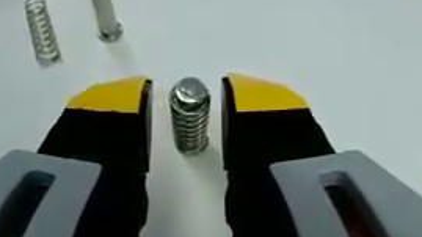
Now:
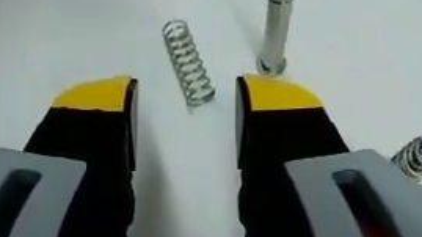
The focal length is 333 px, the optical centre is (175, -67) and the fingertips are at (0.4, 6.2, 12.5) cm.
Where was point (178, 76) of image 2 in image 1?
[34, 42]
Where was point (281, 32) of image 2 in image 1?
out of view
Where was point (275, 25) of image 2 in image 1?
out of view
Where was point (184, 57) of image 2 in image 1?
[39, 27]
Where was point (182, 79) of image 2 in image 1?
[37, 44]
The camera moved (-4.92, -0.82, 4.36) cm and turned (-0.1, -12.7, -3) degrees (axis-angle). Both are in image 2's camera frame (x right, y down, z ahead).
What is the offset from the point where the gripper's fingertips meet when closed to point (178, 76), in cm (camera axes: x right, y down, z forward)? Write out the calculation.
Same point in image 1: (34, 42)
Lens distortion: too large to triangulate
Depth ≈ 16.6 cm
Right of the camera ≈ 0.2 cm
Down from the camera ≈ 7.7 cm
Offset = (right, down, depth) − fingertips = (0.2, 7.7, 16.6) − (0.4, 6.2, 12.5) = (-0.2, 1.5, 4.1) cm
Would the fingertips close on that exact spot? no
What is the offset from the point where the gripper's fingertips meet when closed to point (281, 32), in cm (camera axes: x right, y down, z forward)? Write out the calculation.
Same point in image 1: out of view, so can't triangulate
Depth ≈ 14.2 cm
Right of the camera ≈ 4.9 cm
Down from the camera ≈ 4.5 cm
Offset = (right, down, depth) − fingertips = (4.9, 4.5, 14.2) − (0.4, 6.2, 12.5) = (4.5, -1.7, 1.7) cm
Would the fingertips close on that exact spot? no
